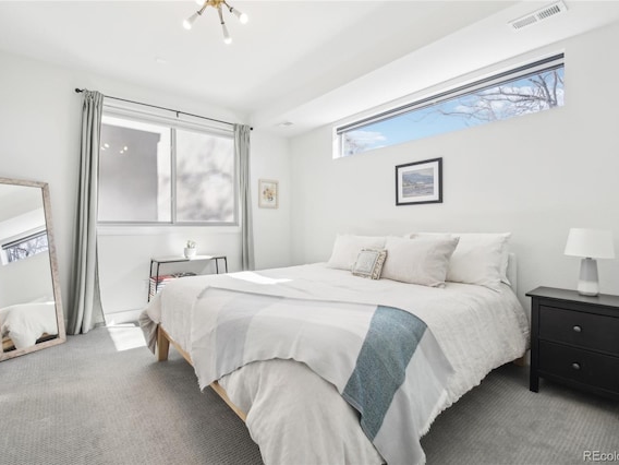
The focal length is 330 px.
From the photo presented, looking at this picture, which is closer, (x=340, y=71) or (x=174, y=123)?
(x=340, y=71)

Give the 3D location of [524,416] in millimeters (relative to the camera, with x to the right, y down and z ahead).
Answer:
(1193, 1018, 1860)

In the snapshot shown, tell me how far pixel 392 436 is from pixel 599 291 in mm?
1980

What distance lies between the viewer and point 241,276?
270 centimetres

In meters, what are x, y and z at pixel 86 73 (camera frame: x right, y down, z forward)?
(-2.30, -1.64, 3.40)

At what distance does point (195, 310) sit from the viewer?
1.93m

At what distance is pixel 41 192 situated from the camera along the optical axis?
10.2 ft

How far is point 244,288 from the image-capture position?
2.13 metres

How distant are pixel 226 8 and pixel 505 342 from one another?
9.95 ft

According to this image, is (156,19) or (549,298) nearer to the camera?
(549,298)

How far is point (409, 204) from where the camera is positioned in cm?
342

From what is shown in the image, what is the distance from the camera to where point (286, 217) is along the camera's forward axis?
500cm

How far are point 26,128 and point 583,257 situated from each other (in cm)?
462

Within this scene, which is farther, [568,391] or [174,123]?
[174,123]

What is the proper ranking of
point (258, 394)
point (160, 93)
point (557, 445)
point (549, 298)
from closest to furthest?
point (258, 394) < point (557, 445) < point (549, 298) < point (160, 93)

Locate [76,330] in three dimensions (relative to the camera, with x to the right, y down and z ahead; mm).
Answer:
(-2291, 960, 3241)

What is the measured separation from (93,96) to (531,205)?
4.17 metres

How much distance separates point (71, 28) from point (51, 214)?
1.66 meters

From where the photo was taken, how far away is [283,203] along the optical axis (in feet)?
16.3

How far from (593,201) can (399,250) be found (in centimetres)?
132

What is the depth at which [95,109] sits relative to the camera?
3379mm

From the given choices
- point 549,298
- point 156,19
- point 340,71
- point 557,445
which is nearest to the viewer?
point 557,445

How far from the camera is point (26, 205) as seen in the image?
2.99 metres
